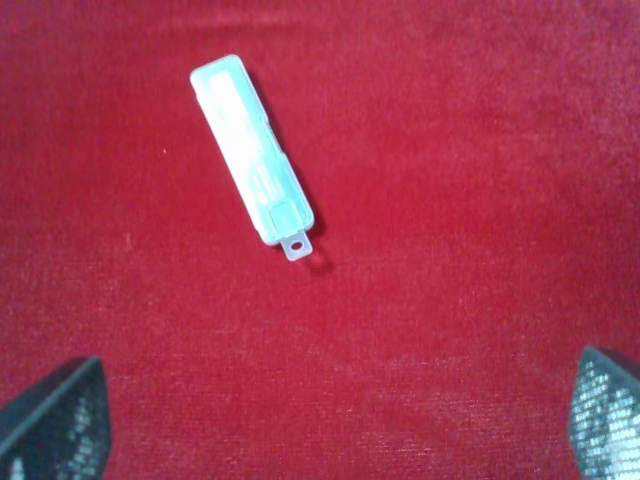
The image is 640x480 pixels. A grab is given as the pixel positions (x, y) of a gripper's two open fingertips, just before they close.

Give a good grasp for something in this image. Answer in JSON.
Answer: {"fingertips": [[216, 182], [298, 146]]}

